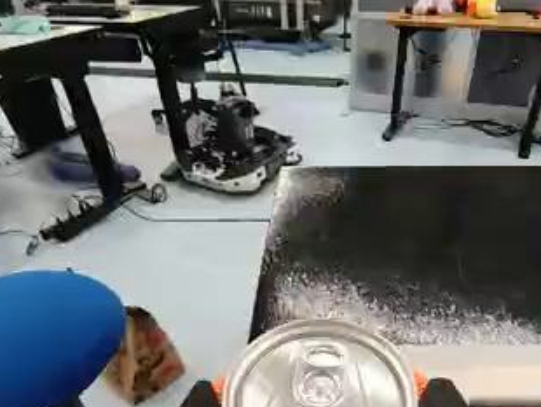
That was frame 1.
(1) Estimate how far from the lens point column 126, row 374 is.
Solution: 1.17 metres.
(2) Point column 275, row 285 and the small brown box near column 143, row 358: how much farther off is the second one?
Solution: 0.75 metres.
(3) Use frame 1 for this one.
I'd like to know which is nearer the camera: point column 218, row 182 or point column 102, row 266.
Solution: Point column 102, row 266.
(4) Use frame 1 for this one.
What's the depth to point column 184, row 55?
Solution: 2.99 metres.
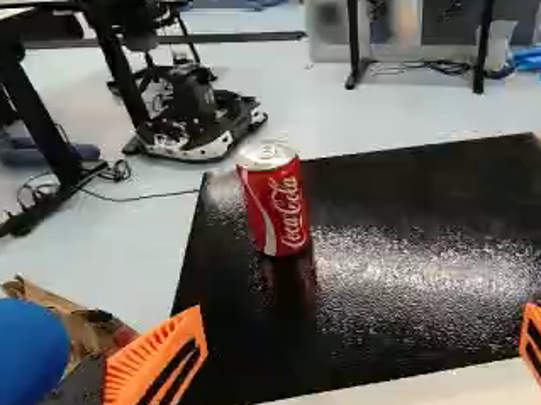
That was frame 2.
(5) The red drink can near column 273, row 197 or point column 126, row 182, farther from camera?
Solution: Point column 126, row 182.
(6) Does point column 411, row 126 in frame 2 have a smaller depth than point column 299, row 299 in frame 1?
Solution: No.
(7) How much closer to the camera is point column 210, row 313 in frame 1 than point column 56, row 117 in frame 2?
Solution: 1.60 metres.
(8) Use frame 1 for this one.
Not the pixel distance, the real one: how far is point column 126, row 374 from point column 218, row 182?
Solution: 1.27 metres.
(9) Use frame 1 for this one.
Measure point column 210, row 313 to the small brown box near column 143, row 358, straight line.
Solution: 0.40 metres.
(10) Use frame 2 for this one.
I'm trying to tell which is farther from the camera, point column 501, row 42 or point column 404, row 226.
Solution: Point column 501, row 42.
